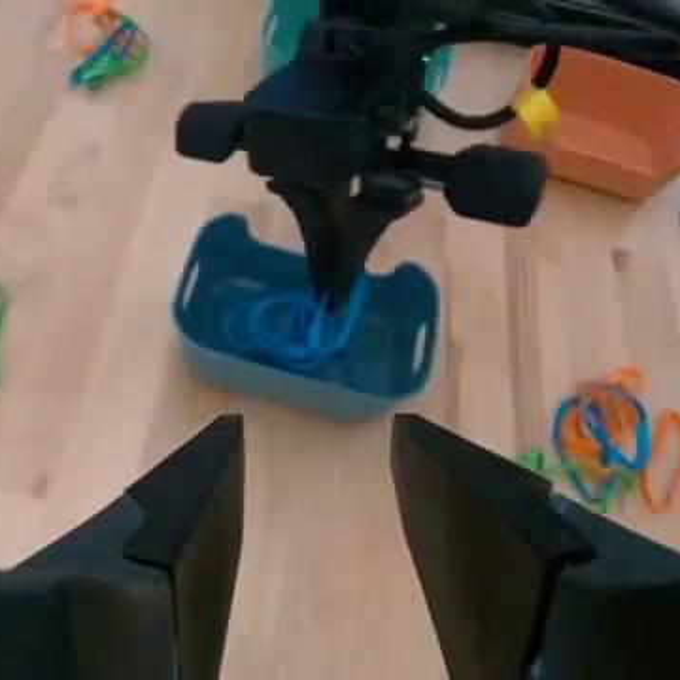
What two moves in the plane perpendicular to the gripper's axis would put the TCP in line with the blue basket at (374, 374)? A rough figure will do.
right 0.06 metres, down 0.10 metres

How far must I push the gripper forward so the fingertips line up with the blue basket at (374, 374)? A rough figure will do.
0.28 metres

